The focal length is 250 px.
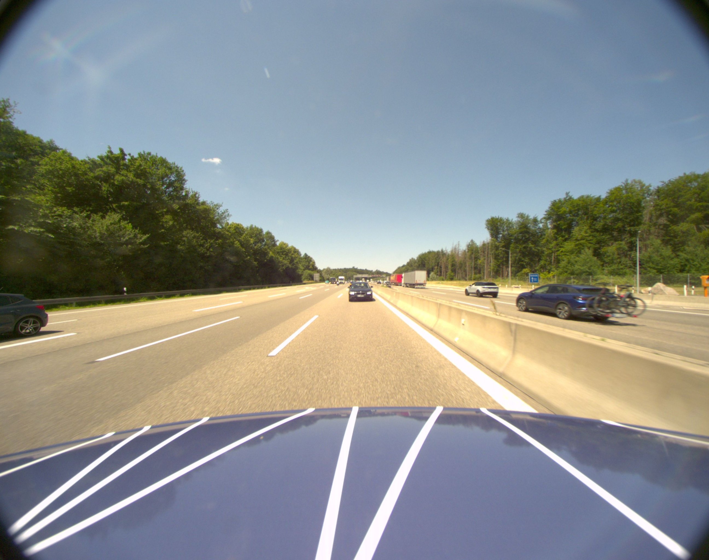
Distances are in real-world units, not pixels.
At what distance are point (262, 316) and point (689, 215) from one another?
70634mm

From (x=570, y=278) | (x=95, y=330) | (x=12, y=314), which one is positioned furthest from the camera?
(x=570, y=278)

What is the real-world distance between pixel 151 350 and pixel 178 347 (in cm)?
56

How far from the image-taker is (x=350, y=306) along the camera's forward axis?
15.6m

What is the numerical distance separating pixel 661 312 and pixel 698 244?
61.6 meters

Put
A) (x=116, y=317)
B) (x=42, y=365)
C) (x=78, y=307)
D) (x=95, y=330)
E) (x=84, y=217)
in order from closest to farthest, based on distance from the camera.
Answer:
(x=42, y=365) → (x=95, y=330) → (x=116, y=317) → (x=78, y=307) → (x=84, y=217)

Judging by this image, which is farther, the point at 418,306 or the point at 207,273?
the point at 207,273

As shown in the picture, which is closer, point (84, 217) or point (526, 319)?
point (526, 319)

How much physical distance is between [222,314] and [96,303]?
1743 centimetres

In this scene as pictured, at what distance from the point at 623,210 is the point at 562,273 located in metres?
17.9

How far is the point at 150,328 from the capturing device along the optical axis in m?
9.71

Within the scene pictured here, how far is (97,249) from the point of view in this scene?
2265 centimetres

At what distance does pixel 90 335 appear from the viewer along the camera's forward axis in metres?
8.46

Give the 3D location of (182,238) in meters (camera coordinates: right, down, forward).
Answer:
(-27.78, -7.04, 39.94)

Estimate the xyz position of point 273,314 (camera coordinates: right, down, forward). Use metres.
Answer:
(-4.20, 1.63, 12.64)

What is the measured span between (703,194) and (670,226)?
235 inches

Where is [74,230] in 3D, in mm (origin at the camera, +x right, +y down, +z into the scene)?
(-24902, -4589, 22058)

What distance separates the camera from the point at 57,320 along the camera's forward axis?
8.59 meters

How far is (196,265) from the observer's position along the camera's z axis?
122ft

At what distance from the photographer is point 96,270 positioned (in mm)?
23580

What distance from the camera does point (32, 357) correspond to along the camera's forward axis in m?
6.06

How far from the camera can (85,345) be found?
7.12 m

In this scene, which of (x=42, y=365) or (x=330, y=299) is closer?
(x=42, y=365)
